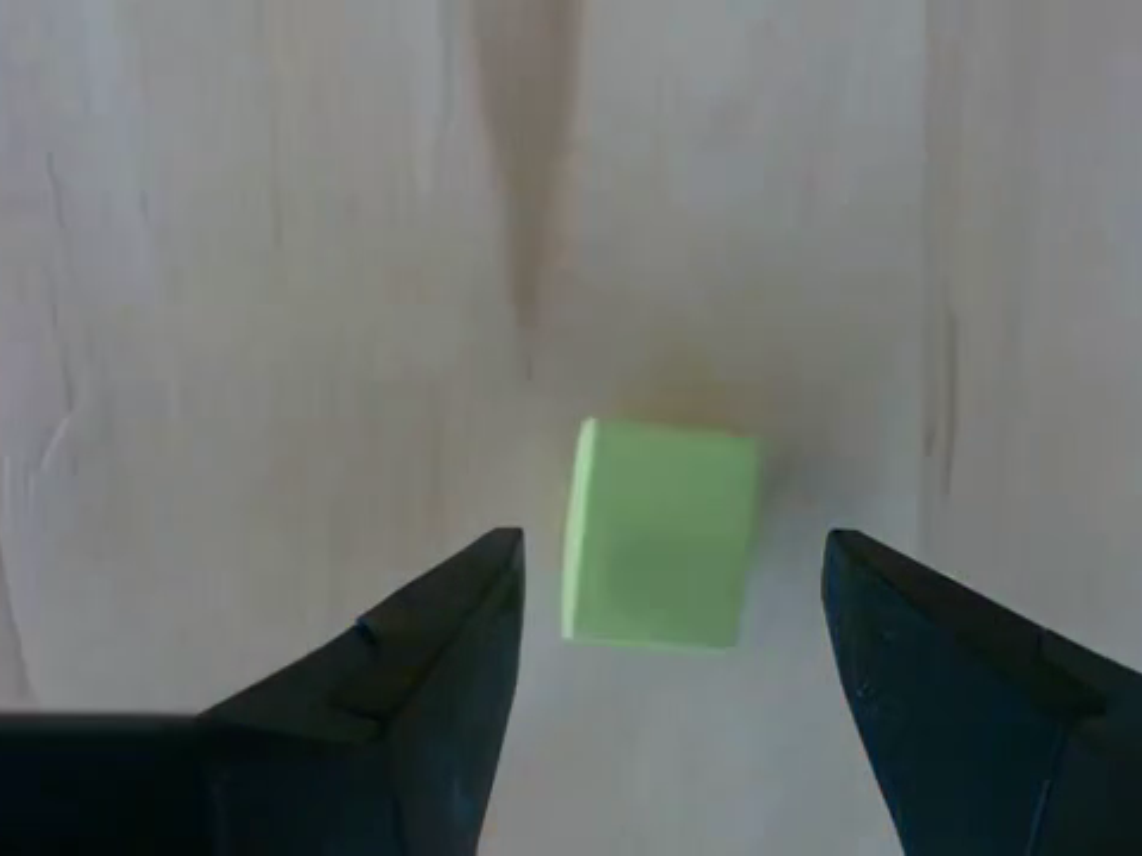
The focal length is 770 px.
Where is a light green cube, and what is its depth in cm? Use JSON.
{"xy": [660, 533], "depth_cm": 12.5}
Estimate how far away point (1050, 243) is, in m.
0.14
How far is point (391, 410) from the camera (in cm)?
13.3
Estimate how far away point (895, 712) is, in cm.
8.7
